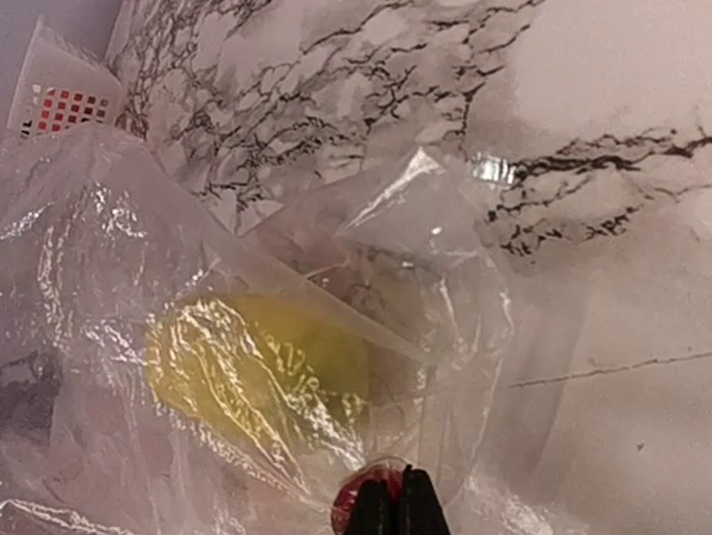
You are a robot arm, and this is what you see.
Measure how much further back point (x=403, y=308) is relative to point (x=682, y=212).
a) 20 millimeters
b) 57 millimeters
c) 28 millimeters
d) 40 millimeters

b

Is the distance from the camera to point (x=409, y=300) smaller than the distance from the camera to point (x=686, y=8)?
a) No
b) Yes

a

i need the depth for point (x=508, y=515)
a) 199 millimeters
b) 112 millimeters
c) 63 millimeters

b

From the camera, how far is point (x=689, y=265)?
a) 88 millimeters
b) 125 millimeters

a

